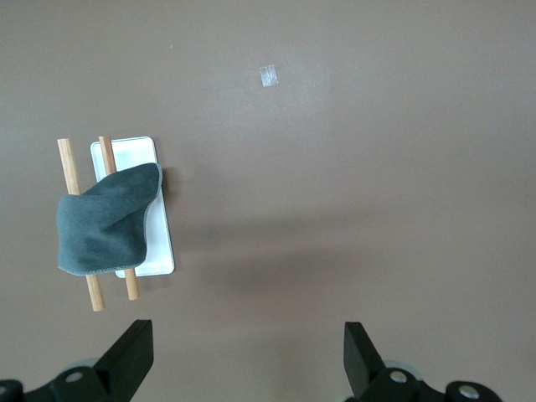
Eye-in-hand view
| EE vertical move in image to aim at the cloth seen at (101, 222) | up |
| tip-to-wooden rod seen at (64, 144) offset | left 25.8 cm, then up 11.7 cm, then forward 26.3 cm |
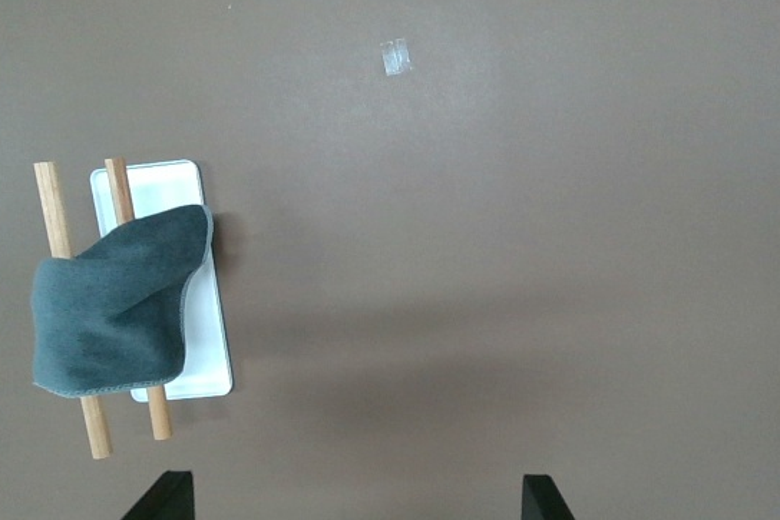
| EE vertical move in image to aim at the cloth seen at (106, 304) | up |
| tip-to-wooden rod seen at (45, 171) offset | left 25.6 cm, then up 11.7 cm, then forward 26.4 cm |
